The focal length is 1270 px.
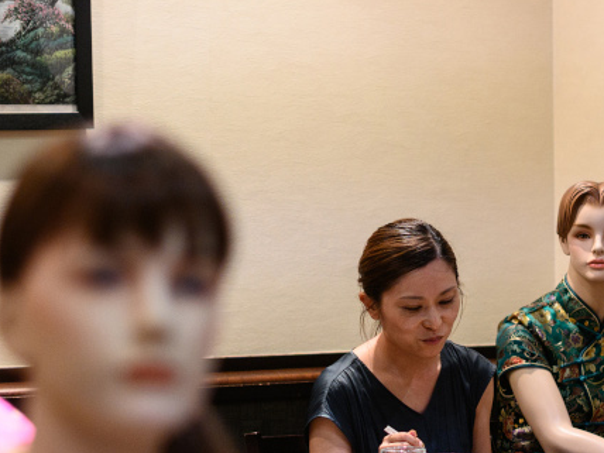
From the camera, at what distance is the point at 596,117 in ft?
13.7

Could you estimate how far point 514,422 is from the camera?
3.29 metres

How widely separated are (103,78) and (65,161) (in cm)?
302

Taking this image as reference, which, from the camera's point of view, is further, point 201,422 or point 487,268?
point 487,268

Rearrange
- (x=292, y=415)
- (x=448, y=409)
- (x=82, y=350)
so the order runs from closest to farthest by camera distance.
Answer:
(x=82, y=350), (x=448, y=409), (x=292, y=415)

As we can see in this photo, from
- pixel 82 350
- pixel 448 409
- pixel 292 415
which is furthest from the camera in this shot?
pixel 292 415

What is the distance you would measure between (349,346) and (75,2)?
132 centimetres

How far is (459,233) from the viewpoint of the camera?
13.6ft

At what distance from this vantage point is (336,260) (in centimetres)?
394

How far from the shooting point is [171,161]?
2.31 ft

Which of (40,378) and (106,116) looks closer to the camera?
(40,378)

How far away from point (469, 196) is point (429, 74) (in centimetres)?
42

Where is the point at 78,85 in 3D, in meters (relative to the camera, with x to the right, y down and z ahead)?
(-0.63, -0.40, 3.59)

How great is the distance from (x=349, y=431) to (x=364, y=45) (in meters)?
1.50

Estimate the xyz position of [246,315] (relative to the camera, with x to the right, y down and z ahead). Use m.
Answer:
(-0.17, 0.27, 3.80)

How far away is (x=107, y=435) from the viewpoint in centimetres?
69

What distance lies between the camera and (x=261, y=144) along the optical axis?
12.7 ft

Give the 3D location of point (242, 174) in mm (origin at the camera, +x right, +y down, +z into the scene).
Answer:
(-180, -157, 3827)

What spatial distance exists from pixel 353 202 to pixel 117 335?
3.33 metres

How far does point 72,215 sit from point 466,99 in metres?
3.59

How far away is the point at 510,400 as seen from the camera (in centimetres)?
331

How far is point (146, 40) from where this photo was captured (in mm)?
3707

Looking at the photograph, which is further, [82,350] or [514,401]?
[514,401]
